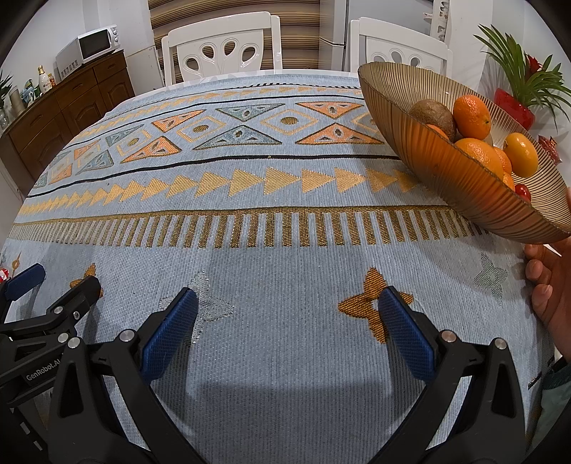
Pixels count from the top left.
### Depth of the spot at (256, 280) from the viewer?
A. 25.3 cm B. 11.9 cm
B

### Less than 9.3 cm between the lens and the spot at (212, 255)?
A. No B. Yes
A

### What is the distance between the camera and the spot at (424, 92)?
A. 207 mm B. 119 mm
A

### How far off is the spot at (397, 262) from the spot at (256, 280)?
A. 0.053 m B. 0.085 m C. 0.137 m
B

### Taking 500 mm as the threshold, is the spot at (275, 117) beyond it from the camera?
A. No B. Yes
A

